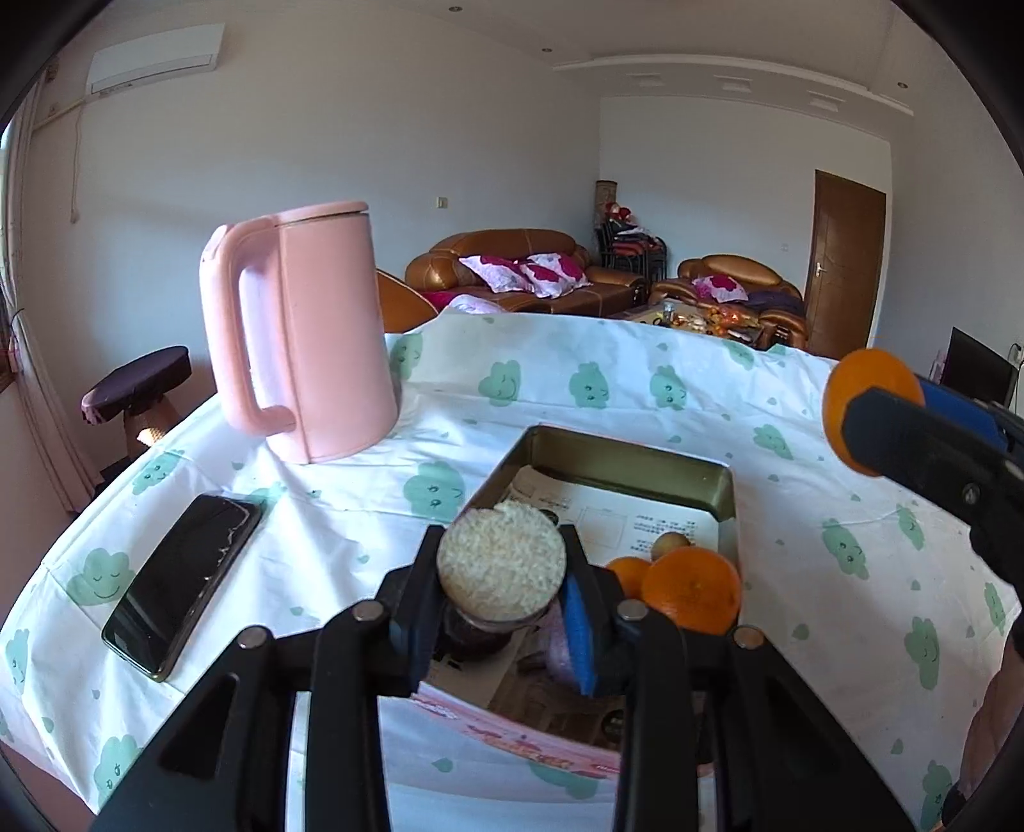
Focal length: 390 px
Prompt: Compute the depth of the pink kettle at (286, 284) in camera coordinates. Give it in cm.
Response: 24.3cm

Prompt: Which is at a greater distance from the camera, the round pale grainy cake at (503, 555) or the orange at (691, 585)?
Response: the orange

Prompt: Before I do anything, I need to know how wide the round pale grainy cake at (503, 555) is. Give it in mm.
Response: 32mm

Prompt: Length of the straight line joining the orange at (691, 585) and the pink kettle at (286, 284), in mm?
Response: 312mm

